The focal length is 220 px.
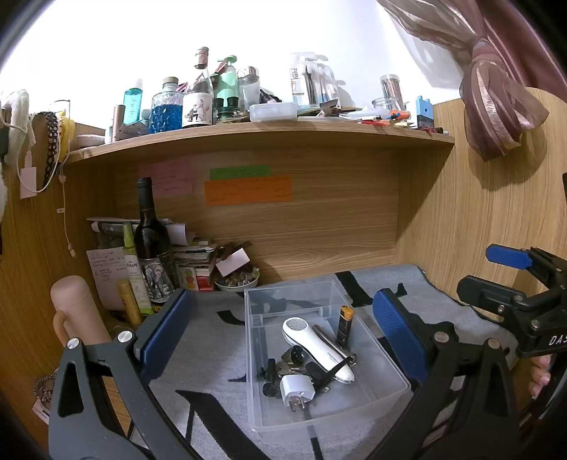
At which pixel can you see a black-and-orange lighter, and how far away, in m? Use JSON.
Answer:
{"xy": [344, 323], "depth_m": 0.285}

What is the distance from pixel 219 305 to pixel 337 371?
0.27 metres

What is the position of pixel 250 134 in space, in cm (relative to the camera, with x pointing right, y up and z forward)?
(-4.9, 13.8, 29.7)

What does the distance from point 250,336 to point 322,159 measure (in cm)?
42.6

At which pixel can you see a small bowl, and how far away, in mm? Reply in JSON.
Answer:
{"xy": [236, 282], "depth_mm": 450}

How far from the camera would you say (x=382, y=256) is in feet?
1.98

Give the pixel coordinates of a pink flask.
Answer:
[77, 310]

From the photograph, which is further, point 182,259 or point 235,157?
point 235,157

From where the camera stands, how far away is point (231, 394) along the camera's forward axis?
22.1 cm

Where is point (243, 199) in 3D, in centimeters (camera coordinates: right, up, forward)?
(-9.3, 7.1, 50.7)

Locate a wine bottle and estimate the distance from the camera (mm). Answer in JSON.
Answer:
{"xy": [151, 240], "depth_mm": 316}

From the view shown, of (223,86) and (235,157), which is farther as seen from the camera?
(235,157)

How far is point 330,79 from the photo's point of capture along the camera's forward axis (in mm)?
429

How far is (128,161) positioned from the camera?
38.2 cm

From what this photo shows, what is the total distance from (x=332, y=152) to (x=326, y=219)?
0.564ft

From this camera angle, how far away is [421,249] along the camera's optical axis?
0.48 m

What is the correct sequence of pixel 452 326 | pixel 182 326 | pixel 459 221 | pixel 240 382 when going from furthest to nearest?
pixel 459 221, pixel 452 326, pixel 240 382, pixel 182 326

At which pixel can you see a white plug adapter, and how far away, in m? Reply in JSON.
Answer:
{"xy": [297, 388], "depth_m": 0.199}

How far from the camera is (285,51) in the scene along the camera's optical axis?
438 millimetres

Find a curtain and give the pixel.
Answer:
(495, 92)

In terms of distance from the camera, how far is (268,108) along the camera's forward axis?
0.25 meters

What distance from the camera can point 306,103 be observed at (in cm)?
43.1

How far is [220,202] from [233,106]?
23.2cm
